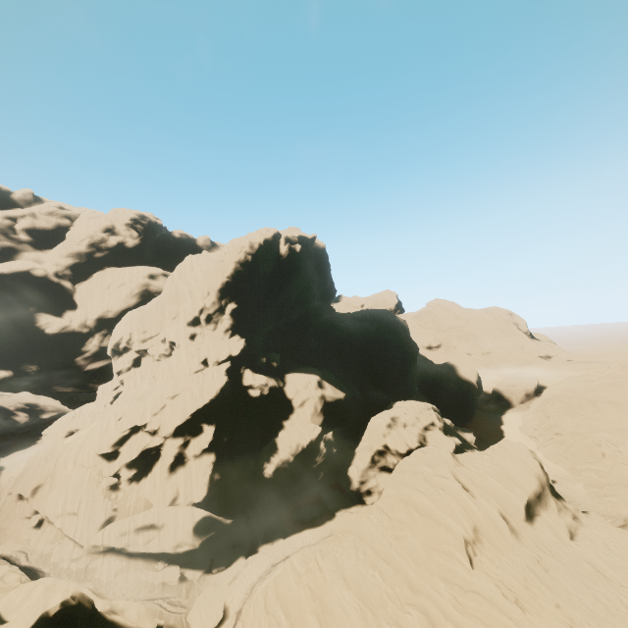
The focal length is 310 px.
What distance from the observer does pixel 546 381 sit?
7988cm

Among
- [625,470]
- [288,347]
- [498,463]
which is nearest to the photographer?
[498,463]

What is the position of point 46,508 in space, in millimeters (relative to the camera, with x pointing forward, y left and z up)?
(37062, 31561, -22990)

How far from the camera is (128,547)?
33.9 meters

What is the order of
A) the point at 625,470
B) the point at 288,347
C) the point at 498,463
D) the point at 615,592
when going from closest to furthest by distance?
the point at 615,592, the point at 498,463, the point at 625,470, the point at 288,347

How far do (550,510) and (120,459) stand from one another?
46.5m

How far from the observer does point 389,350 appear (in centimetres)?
6325

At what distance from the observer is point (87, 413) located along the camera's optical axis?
180ft

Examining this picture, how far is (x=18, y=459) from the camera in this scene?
51562mm

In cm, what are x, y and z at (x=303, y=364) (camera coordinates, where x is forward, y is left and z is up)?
(5431, 178, -874)

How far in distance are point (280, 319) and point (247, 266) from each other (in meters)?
12.1

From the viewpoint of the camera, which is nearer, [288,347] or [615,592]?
[615,592]

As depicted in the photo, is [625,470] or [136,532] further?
[625,470]

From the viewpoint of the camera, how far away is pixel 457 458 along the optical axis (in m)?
28.9

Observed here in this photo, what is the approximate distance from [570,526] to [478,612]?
13259mm

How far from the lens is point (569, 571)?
20250 millimetres

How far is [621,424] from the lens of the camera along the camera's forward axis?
42250mm

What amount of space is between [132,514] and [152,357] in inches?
1071

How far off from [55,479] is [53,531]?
261 inches

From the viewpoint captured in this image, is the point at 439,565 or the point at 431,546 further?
the point at 431,546

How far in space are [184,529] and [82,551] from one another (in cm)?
1166

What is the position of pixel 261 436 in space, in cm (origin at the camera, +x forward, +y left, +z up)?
(4431, 741, -1724)

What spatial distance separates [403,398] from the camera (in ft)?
203
